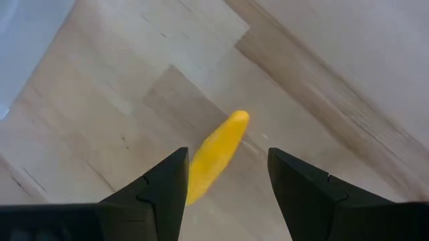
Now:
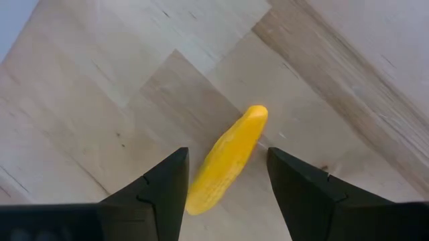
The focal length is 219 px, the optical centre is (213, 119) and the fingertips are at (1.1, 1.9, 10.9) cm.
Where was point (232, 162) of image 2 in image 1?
[218, 159]
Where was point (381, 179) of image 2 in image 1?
[356, 175]
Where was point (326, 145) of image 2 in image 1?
[305, 144]
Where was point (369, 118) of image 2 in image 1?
[340, 119]
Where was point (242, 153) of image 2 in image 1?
[227, 151]
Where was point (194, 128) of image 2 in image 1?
[187, 130]
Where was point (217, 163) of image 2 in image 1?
[205, 160]
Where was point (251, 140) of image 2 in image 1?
[236, 140]
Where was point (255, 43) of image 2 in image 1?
[237, 58]
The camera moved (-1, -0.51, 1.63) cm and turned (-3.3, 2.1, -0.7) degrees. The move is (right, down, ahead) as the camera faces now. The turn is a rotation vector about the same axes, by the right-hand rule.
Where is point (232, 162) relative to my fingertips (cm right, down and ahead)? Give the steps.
In image 1: (218, 159)
Lens distortion: small
With the camera's turn undone = (218, 159) rotated by (3.3, -2.1, 0.7) degrees = (210, 146)
Parallax in x = 210 − 232 = -22 px
Pixels from centre = 210 − 213 = -3 px
Depth = (focal length × move right − pixels from centre × move ahead) ÷ parallax = (219 × (-1) − (-3) × 1.63) ÷ (-22) = (-219 − (-4.89)) ÷ (-22) = -214.11 ÷ (-22) = 9.7 cm
Right of the camera = (x − centre x) × depth ÷ focal length = (232 − 213) × 9.7 ÷ 219 = 0.8 cm
Down from the camera = (y − centre y) × depth ÷ focal length = (162 − 119) × 9.7 ÷ 219 = 1.9 cm
Offset = (right, down, depth) − fingertips = (0.8, 1.9, 9.7) − (1.1, 1.9, 10.9) = (-0.3, 0.0, -1.2) cm
Between the fingers? yes
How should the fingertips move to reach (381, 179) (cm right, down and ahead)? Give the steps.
In image 1: (356, 175)
Lens distortion: small
With the camera's turn undone = (356, 175) rotated by (3.3, -2.1, 0.7) degrees = (342, 162)
Parallax in x = 342 − 381 = -39 px
Pixels from centre = 342 − 213 = 129 px
Depth = (focal length × move right − pixels from centre × move ahead) ÷ parallax = (219 × (-1) − 129 × 1.63) ÷ (-39) = (-219 − 210.27) ÷ (-39) = -429.27 ÷ (-39) = 11.0 cm
Right of the camera = (x − centre x) × depth ÷ focal length = (381 − 213) × 11.0 ÷ 219 = 8.4 cm
Down from the camera = (y − centre y) × depth ÷ focal length = (179 − 119) × 11.0 ÷ 219 = 3.0 cm
Offset = (right, down, depth) − fingertips = (8.4, 3.0, 11.0) − (1.1, 1.9, 10.9) = (7.3, 1.1, 0.1) cm
Between the fingers? no
